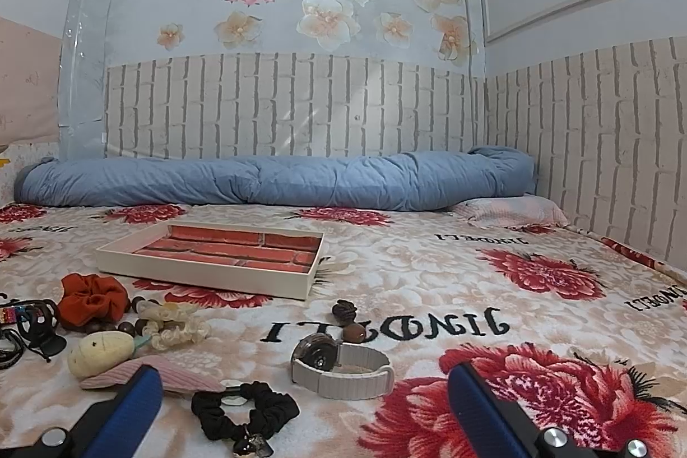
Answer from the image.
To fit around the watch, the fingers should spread 3.2 inches.
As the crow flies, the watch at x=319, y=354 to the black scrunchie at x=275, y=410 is 2.9 inches.
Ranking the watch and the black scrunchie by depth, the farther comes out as the watch.
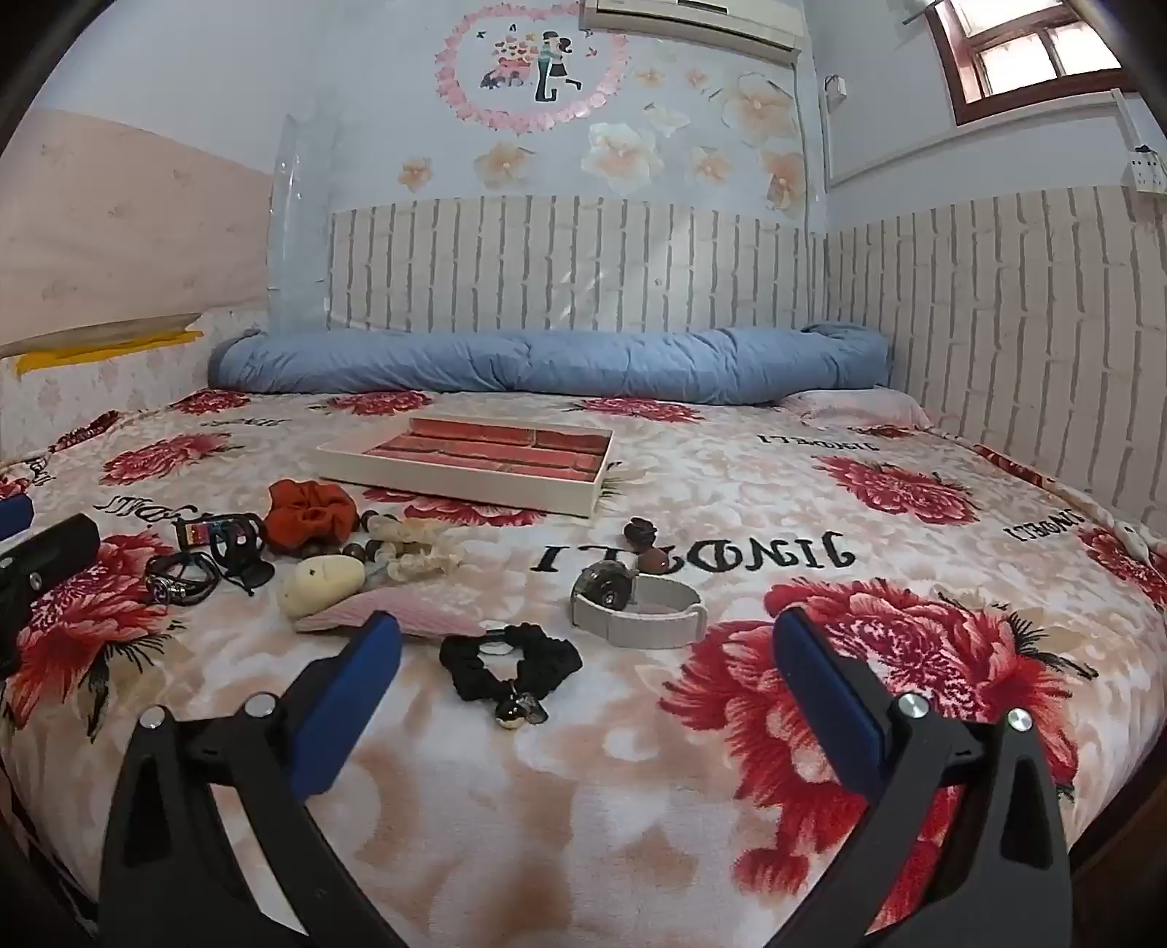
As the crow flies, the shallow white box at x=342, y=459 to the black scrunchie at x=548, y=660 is 14.8 inches.
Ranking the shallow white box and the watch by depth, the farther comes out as the shallow white box.
